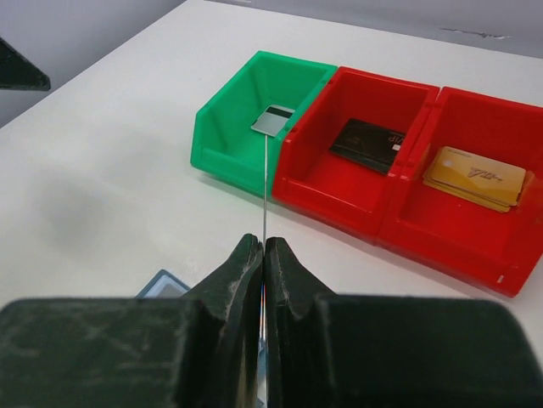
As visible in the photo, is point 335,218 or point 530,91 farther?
point 530,91

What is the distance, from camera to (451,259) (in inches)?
11.72

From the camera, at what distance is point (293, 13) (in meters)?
0.69

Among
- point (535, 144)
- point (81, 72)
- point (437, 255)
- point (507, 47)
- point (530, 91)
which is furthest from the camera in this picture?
point (81, 72)

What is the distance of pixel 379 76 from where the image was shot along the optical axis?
0.39 metres

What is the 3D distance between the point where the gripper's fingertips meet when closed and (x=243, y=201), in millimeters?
259

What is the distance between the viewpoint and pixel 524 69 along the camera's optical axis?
474mm

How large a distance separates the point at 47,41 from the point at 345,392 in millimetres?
840

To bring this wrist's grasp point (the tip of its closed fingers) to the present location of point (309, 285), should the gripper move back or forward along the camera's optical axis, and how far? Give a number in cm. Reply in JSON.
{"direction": "back", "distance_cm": 6.2}

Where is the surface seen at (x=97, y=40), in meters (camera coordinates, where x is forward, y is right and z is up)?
(0.729, -0.381, 0.356)

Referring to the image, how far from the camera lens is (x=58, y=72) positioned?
69.4cm

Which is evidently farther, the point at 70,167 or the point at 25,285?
the point at 70,167

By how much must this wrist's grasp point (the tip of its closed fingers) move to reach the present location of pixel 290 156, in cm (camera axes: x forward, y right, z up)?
(20.0, 2.5, 6.5)

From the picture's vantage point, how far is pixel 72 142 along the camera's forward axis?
0.53 metres

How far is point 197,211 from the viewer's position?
409mm

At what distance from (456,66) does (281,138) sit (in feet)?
1.11

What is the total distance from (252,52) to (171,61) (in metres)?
0.16

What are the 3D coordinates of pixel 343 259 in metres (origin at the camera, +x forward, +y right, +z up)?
(0.344, 0.076, -0.060)

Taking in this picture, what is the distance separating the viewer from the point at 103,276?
1.226ft

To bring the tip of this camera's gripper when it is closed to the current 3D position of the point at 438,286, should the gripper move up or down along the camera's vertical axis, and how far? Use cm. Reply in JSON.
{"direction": "down", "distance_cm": 6.2}

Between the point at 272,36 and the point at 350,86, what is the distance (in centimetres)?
29.5

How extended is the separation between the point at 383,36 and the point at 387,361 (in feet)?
2.13

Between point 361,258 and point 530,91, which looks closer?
point 361,258

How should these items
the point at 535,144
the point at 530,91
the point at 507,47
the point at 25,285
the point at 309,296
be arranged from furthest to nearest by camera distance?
the point at 507,47 > the point at 530,91 > the point at 25,285 > the point at 535,144 > the point at 309,296

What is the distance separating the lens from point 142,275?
1.203 feet

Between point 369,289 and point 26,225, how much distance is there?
0.44 metres

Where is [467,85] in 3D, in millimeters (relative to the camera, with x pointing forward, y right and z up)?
(471, 283, 166)
